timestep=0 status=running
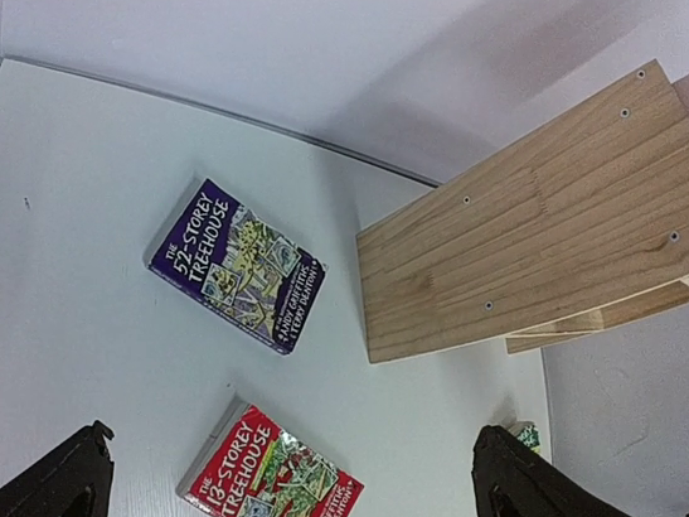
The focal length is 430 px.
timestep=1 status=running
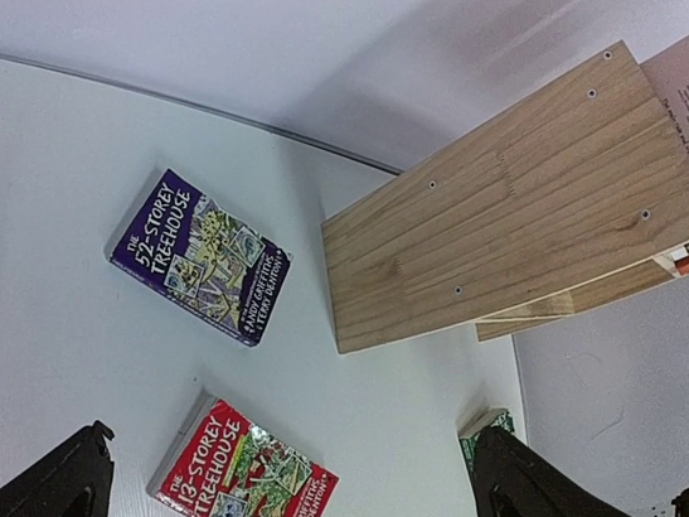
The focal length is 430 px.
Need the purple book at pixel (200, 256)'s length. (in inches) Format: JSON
{"value_in": 7.7}
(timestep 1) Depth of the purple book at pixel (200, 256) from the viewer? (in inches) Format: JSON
{"value_in": 19.0}
